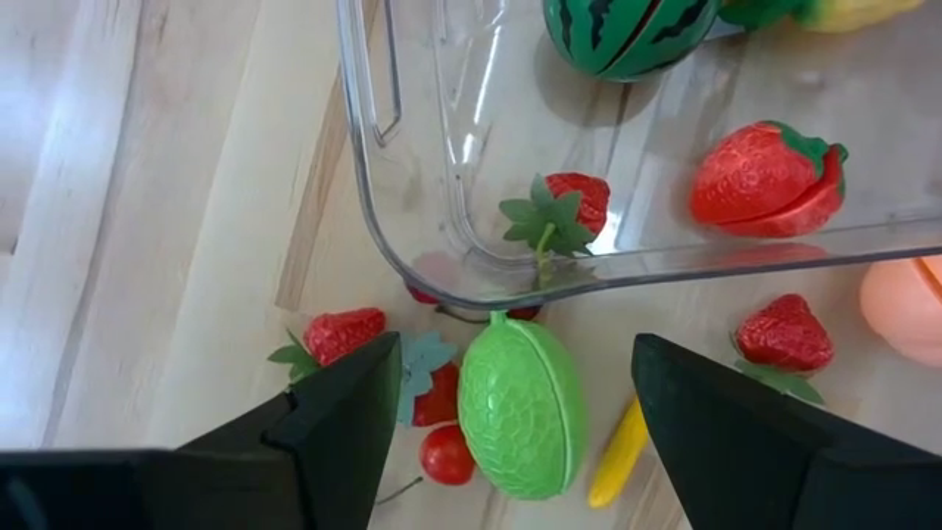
Q: Does the left half of the photo contain less or more of the striped watermelon than the right half?
A: less
Q: If a vertical line is drawn on the image halfway between the red tomato at x=446, y=458 and the yellow banana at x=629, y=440, is the red tomato at x=446, y=458 to its left or right?
A: left
Q: Is the list [the striped watermelon, the red tomato at x=446, y=458] already sorted by image x from smallest to largest, with x growing rightward?
A: no
Q: Approaching the tupperware to sweep it apart from the yellow banana: come at it from the left or right, in camera terms?
A: right
